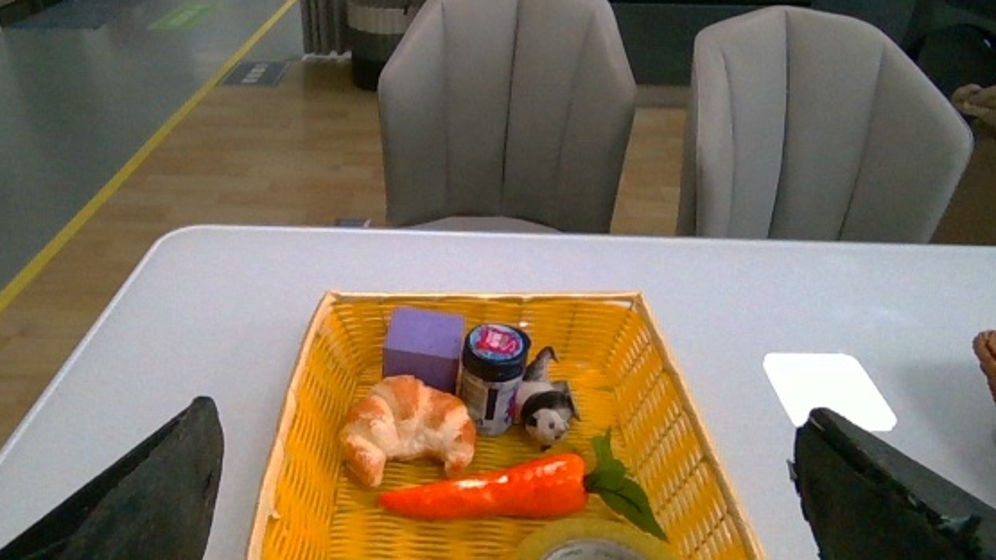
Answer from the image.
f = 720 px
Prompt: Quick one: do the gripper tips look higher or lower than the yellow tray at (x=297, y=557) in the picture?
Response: Higher.

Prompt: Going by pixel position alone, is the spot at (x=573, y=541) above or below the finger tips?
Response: Below.

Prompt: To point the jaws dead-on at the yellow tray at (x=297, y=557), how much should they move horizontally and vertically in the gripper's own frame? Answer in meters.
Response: Left by 0.091 m and down by 0.282 m.

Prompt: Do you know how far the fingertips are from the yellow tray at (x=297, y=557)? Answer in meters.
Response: 0.358 m.

